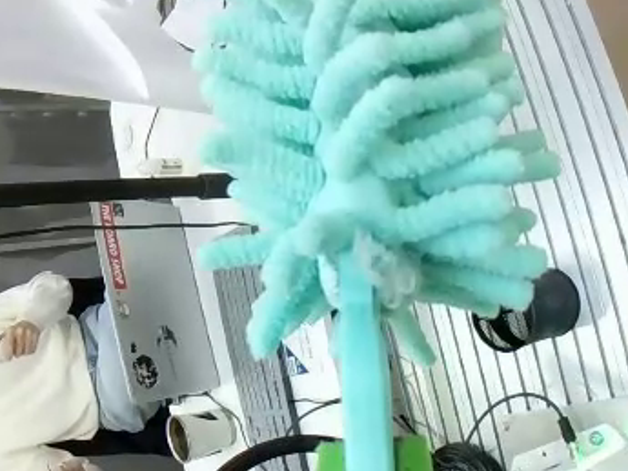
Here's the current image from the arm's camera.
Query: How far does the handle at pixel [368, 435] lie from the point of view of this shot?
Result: Approximately 12.1 centimeters.
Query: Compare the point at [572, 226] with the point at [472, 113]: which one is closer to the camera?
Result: The point at [472, 113].
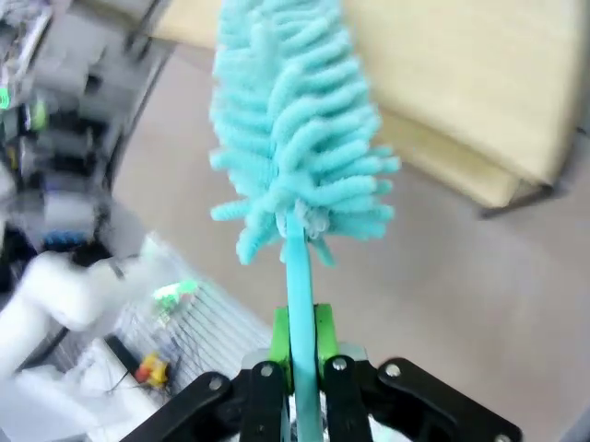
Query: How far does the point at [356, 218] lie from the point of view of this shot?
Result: Approximately 14.1 centimeters.
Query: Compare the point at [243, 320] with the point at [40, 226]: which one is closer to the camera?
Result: The point at [243, 320].
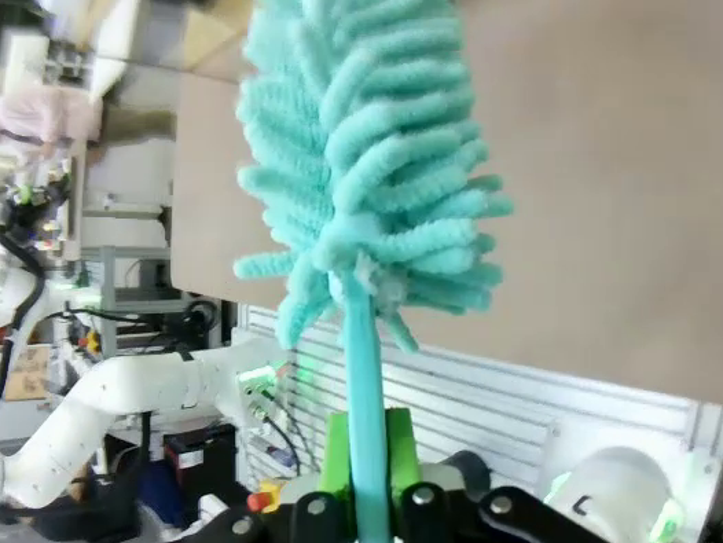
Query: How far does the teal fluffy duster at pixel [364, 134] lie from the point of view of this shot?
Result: Approximately 12.8 centimeters.
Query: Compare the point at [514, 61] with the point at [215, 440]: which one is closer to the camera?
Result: The point at [514, 61].
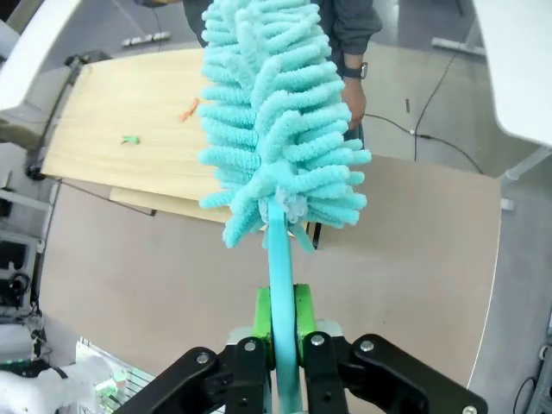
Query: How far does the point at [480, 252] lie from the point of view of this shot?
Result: Approximately 51.0 centimeters.
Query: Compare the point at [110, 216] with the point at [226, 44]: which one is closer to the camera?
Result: The point at [226, 44].
